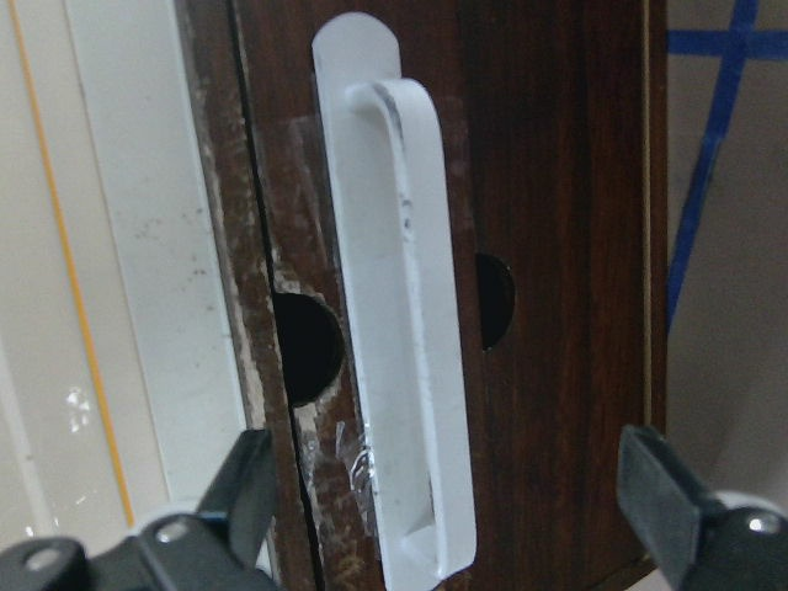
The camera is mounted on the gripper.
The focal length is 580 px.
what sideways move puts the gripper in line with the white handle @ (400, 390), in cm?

1.3 centimetres to the left

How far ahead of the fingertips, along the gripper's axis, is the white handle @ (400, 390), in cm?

about 4.0 centimetres

